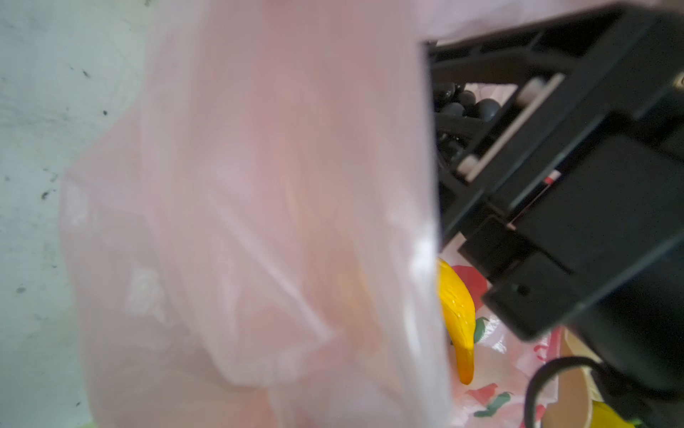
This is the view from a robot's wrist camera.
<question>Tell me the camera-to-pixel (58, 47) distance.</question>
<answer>111 millimetres</answer>
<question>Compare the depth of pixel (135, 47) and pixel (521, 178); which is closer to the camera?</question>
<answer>pixel (521, 178)</answer>
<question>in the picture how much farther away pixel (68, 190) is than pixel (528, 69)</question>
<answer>44 millimetres</answer>
